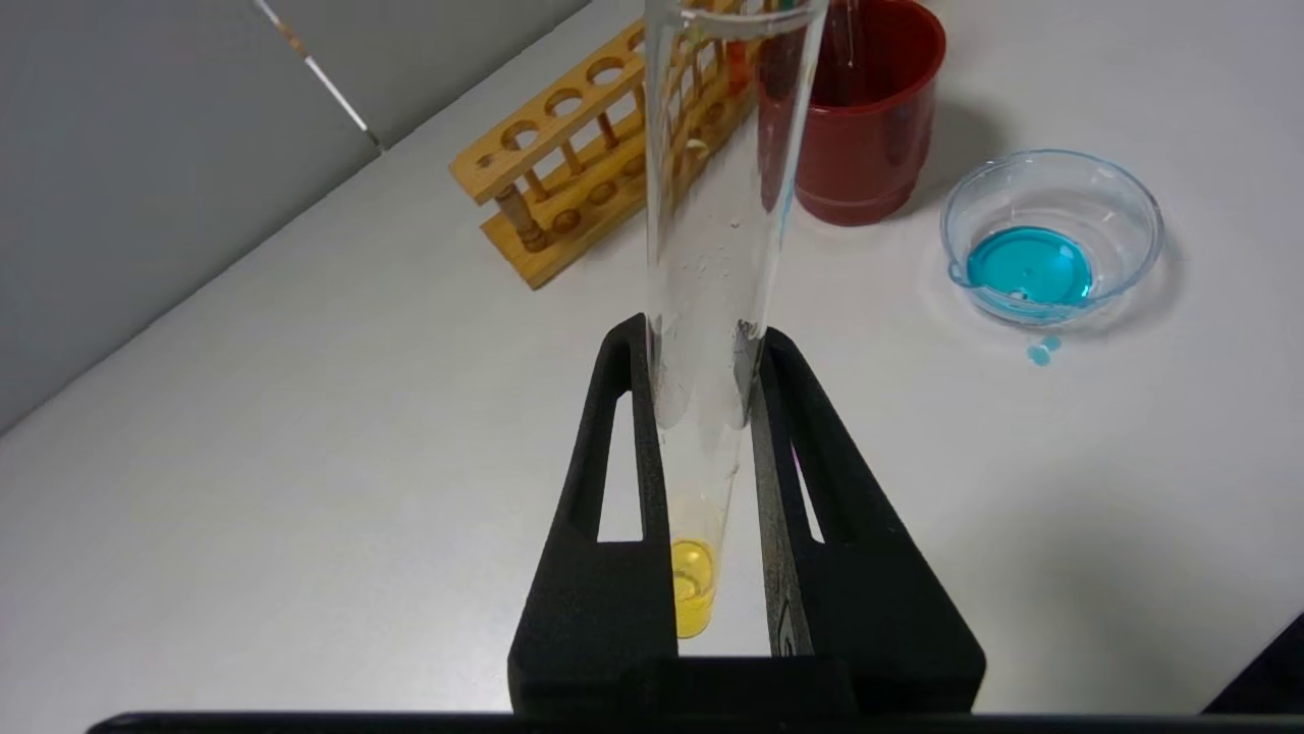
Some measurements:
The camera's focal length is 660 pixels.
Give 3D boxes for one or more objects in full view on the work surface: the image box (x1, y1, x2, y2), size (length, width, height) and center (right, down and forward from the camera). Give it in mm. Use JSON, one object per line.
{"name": "clear glass bowl", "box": [941, 150, 1164, 326], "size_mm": [116, 84, 26], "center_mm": [199, -69, 327]}

